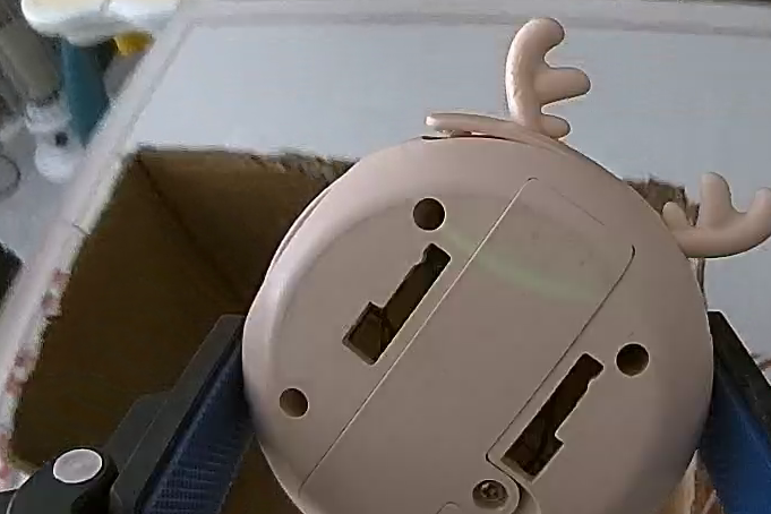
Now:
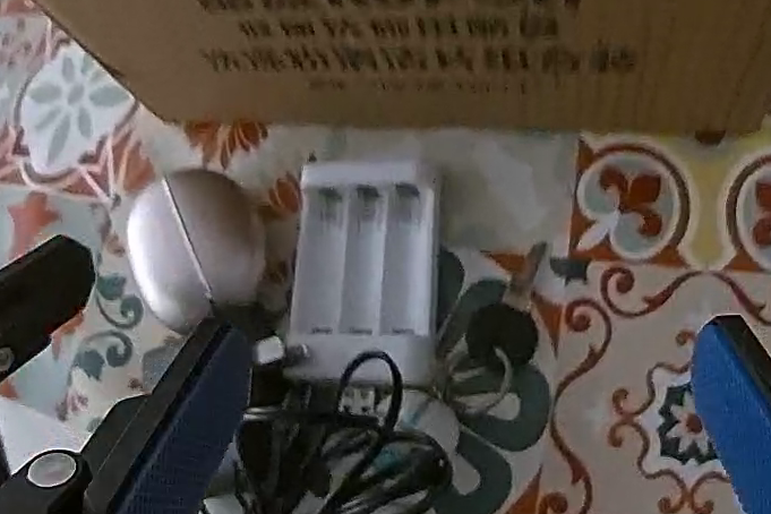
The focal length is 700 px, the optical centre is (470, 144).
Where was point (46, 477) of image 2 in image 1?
on the gripper
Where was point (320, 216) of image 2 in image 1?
out of view
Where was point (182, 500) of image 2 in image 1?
on the gripper
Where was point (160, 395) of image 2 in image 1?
on the gripper
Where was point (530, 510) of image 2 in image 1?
out of view
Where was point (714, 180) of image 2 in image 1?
out of view
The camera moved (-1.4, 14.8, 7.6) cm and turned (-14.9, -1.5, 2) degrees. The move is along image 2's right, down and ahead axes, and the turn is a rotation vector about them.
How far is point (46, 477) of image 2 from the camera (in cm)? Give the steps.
In image 1: it moves with the camera, so can't triangulate
Depth by eye: about 6.7 cm
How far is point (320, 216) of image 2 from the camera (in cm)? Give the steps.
In image 1: out of view, so can't triangulate
Depth by eye: about 23.4 cm
